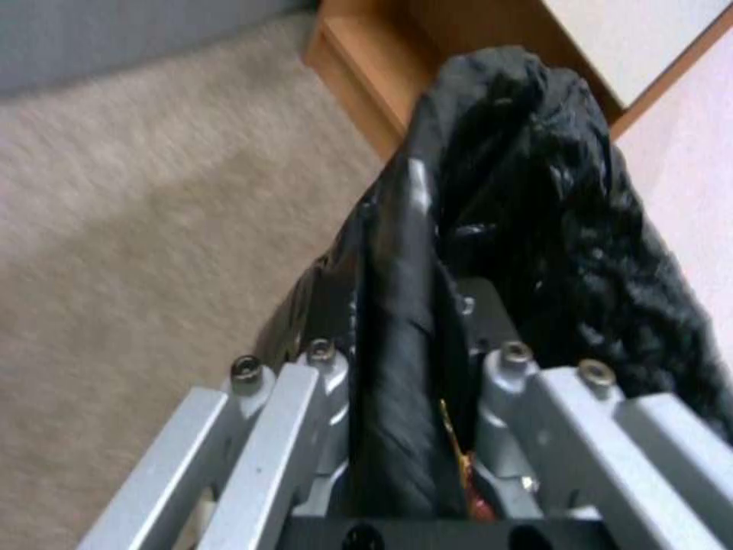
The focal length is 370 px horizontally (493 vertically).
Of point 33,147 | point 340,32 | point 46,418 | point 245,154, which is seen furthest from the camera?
point 340,32

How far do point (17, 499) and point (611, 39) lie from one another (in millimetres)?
616

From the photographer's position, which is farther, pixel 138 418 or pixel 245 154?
pixel 245 154

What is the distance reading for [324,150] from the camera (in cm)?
56.6

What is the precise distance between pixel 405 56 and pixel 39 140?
21.58 inches

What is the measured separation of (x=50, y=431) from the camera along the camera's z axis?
0.270 meters

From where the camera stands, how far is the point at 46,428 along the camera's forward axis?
27.0 centimetres

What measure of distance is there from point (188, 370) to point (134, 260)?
9.6 cm

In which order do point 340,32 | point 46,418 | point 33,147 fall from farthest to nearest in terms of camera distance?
point 340,32, point 33,147, point 46,418

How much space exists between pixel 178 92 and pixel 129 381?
0.283 metres

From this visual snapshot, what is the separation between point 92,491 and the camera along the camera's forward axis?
0.268 metres

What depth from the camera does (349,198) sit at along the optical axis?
1.817ft

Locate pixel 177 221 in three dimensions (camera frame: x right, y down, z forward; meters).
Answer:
(-0.197, -0.041, 0.391)

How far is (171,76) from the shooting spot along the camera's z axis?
0.464 m

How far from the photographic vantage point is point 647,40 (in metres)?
0.400

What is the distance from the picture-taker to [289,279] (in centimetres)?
43.7

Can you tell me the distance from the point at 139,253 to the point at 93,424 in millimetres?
125

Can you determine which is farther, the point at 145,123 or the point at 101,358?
the point at 145,123

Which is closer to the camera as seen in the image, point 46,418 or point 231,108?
point 46,418

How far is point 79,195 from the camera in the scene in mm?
350

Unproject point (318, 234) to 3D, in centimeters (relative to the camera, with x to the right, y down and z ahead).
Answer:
(-6.1, -3.8, 48.9)

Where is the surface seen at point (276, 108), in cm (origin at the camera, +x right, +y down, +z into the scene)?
(-13.0, -18.1, 54.7)

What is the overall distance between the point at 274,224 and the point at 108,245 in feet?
0.562
